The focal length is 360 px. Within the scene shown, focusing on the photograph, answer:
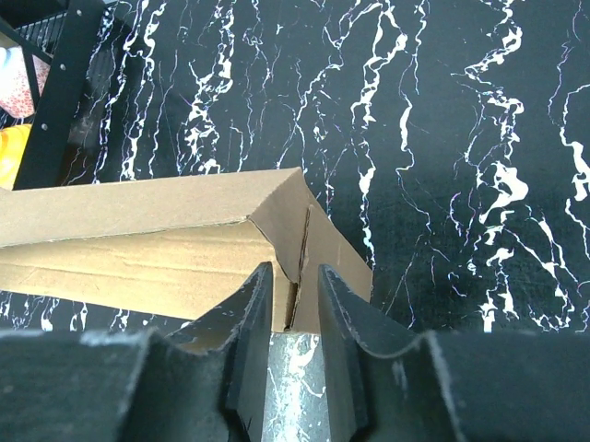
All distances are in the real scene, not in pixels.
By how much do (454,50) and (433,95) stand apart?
0.177 ft

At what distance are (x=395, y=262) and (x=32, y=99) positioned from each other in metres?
0.503

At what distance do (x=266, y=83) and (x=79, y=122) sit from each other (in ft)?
1.032

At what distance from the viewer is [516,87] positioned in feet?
1.084

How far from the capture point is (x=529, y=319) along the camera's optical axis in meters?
0.279

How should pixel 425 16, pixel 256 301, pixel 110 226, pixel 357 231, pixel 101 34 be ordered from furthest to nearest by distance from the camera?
pixel 101 34, pixel 425 16, pixel 357 231, pixel 110 226, pixel 256 301

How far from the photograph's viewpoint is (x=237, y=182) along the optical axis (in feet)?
0.602

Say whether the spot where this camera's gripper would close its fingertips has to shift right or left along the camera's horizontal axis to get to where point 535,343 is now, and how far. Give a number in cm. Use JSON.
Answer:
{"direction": "right", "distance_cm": 2.4}

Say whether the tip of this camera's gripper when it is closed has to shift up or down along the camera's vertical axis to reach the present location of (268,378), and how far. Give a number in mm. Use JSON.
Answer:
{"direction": "down", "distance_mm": 125}

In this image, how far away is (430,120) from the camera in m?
0.351

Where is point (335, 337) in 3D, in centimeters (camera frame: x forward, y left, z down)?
(8.9, -0.9, 2.8)

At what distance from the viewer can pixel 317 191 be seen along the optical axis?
0.373 m

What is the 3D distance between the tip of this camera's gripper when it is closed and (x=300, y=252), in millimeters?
34

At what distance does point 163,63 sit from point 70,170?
0.206m

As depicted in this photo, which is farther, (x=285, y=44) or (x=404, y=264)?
(x=285, y=44)

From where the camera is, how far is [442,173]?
0.333m

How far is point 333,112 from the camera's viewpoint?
15.44 inches

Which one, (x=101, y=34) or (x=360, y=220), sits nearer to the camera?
(x=360, y=220)

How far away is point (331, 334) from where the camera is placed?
3.82 inches

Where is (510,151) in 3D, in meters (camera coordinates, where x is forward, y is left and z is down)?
(0.318, -0.188, -0.065)

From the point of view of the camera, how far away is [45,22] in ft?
2.014

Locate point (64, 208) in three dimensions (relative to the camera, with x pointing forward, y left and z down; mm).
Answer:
(215, 140, -10)

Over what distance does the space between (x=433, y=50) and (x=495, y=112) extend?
96mm

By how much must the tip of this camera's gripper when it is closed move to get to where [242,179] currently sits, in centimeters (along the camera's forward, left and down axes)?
(3.7, 2.7, -4.3)

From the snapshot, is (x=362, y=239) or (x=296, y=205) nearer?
(x=296, y=205)

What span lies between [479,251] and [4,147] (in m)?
0.578

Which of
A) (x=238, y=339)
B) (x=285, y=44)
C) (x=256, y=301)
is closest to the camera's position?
(x=238, y=339)
